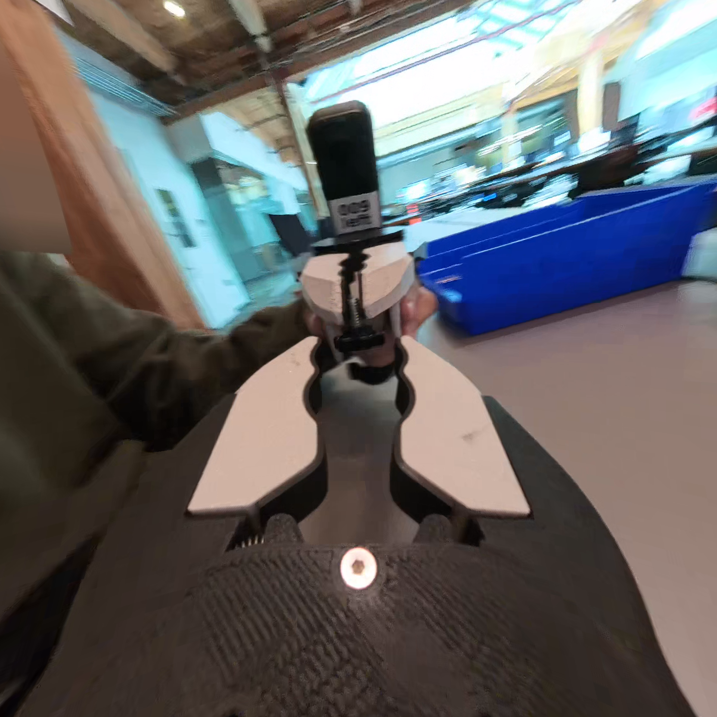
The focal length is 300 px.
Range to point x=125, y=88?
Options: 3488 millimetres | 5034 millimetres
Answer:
3488 millimetres
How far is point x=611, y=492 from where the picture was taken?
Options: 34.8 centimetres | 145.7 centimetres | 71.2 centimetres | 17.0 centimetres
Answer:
17.0 centimetres
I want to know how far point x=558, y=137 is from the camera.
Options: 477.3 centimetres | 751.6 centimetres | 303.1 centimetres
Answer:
477.3 centimetres
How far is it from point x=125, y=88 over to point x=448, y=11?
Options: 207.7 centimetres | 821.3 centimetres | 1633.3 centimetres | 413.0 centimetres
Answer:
413.0 centimetres
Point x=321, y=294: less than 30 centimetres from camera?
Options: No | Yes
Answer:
Yes
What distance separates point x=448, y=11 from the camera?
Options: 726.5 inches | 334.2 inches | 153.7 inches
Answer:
153.7 inches
